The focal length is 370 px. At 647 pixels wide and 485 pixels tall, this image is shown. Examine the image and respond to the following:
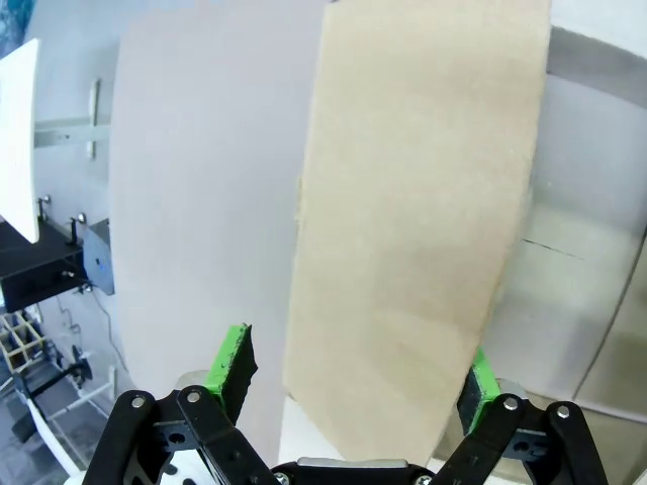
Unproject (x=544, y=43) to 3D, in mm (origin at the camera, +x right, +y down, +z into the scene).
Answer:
(71, -66, 90)

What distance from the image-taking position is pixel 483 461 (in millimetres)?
72

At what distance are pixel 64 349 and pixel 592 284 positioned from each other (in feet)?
12.355

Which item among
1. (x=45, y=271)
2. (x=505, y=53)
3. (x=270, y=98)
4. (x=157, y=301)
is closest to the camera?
(x=505, y=53)

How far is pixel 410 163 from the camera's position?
141mm

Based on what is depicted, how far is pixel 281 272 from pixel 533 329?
0.234 meters

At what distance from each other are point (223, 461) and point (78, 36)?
2581mm

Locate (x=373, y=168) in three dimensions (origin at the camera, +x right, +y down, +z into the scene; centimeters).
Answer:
(2.1, -3.5, 15.7)

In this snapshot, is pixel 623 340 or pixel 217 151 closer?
pixel 623 340

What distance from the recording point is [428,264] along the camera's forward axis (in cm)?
14.0

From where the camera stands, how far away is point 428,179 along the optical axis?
0.135 meters

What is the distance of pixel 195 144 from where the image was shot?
0.364 meters

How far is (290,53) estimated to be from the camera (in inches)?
11.42

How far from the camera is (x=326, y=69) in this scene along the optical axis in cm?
17.2

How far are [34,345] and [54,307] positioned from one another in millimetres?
742

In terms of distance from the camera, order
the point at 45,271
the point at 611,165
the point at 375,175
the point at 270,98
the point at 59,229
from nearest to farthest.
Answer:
1. the point at 375,175
2. the point at 611,165
3. the point at 270,98
4. the point at 45,271
5. the point at 59,229

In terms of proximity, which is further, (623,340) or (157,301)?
(157,301)

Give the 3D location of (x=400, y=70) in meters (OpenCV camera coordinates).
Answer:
(0.031, -0.074, 0.137)

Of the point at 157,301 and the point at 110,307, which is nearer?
the point at 157,301

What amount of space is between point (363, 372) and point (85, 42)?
2427 millimetres

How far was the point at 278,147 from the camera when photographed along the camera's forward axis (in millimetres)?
320

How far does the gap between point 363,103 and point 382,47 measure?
0.027m

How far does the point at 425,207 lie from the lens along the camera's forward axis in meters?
0.138
